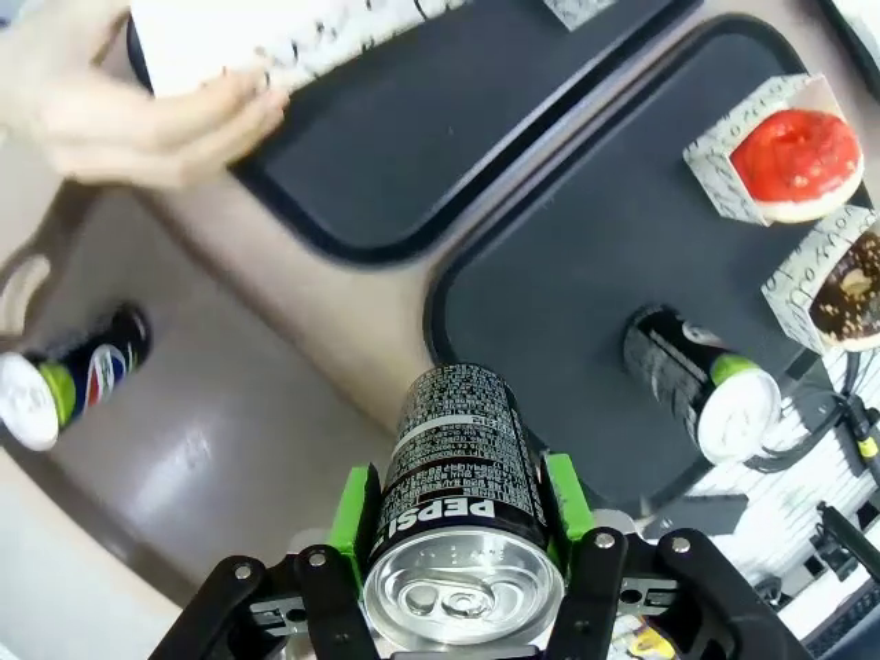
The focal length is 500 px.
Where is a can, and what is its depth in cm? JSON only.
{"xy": [462, 574], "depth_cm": 11.9}
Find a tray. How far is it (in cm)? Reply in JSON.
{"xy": [615, 230], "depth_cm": 29.8}
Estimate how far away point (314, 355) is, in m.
0.32
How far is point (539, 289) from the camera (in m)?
0.31
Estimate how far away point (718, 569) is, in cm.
9.9
